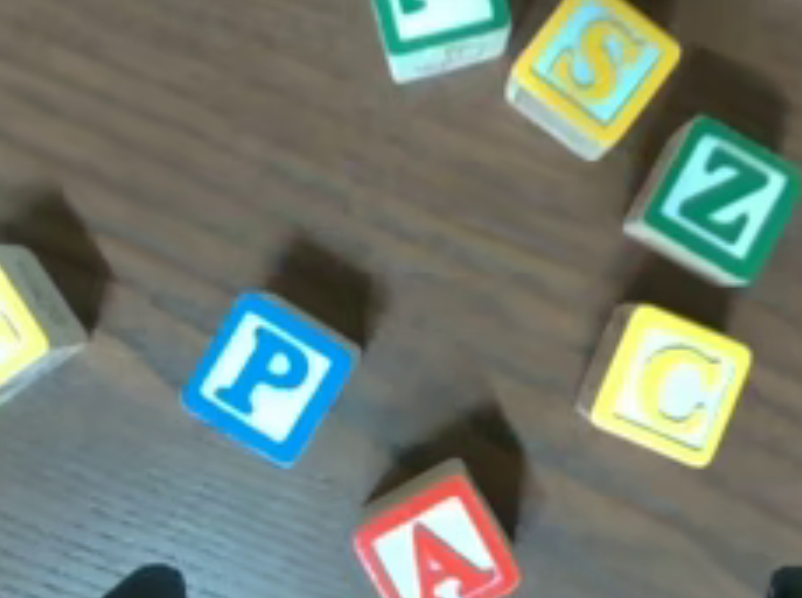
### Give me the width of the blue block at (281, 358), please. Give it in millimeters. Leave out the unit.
30

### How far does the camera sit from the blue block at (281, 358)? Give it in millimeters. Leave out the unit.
260

